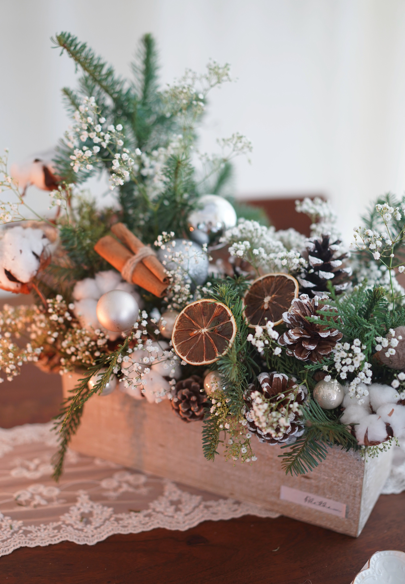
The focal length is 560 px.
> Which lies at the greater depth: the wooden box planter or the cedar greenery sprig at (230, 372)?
Ranking the wooden box planter and the cedar greenery sprig at (230, 372) by depth, the farther comes out as the wooden box planter.
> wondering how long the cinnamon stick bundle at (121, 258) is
Measured along its longest side, the cinnamon stick bundle at (121, 258) is about 3.0 inches.
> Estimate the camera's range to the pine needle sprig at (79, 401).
From the viewpoint of this photo, the pine needle sprig at (79, 401) is 17.8 inches away.
